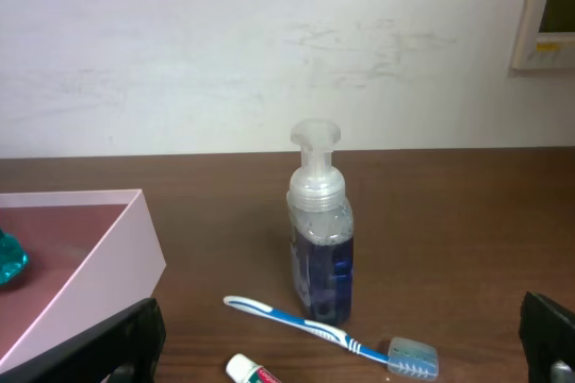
how much do we translate the arm in the plane normal to the approach direction to target the blue toothbrush
A rough figure will do. Don't use digits.
Right six centimetres and down fifteen centimetres
Need depth of the blue toothbrush from the camera. A rough figure will do. Don't use digits.
Twenty-five centimetres
